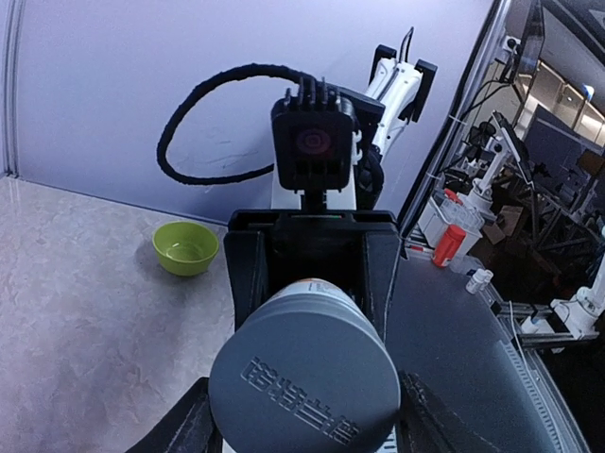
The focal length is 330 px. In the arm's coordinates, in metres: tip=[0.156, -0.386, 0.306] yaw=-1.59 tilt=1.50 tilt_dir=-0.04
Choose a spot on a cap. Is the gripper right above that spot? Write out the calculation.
Cap: at (302, 373)
Where the gripper would land: (307, 392)
Gap right in the image ≈ -0.008 m
Gap up in the image ≈ -0.008 m, ignoring height (the point only appears above the landing spot because of the viewpoint)
Image right, in the arm's axes = (cos(yaw), sin(yaw)) = (cos(-1.59), sin(-1.59)) = (-0.019, -1.000)
Image up, in the arm's axes = (-sin(yaw), cos(yaw)) = (1.000, -0.019)
Move = gap right × image right + gap up × image up = -0.008 × (-0.019, -1.000) + (-0.008) × (1.000, -0.019) = (-0.008, 0.008) m
Target = tip + move = (0.156, -0.386) + (-0.008, 0.008) = (0.148, -0.378) m
Length of the move = √((-0.008)² + 0.008²) = 0.011 m
Lined up (within 0.02 m)? 0.011 < 0.02, so yes
